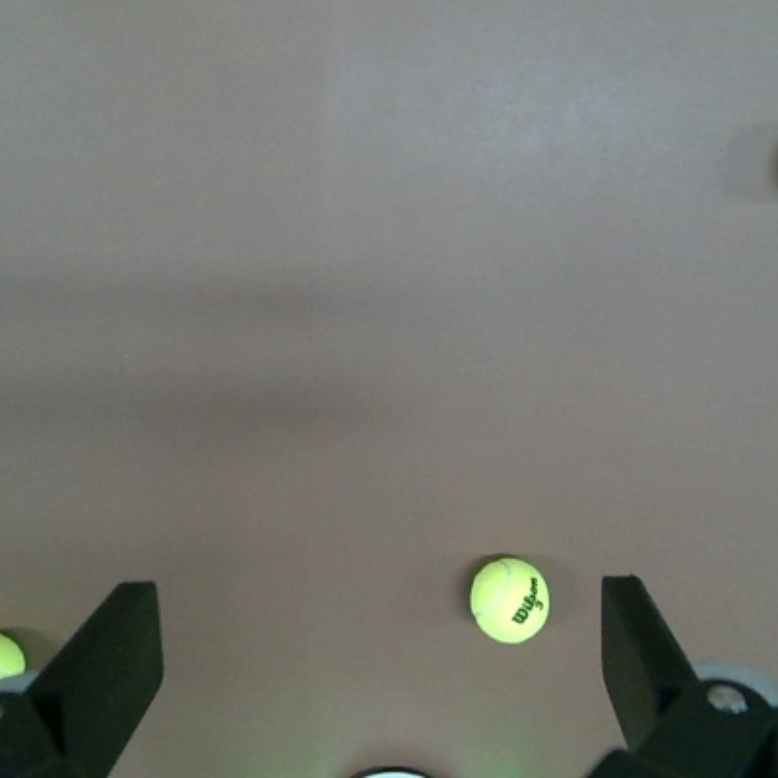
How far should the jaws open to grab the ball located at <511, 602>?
0.066 m
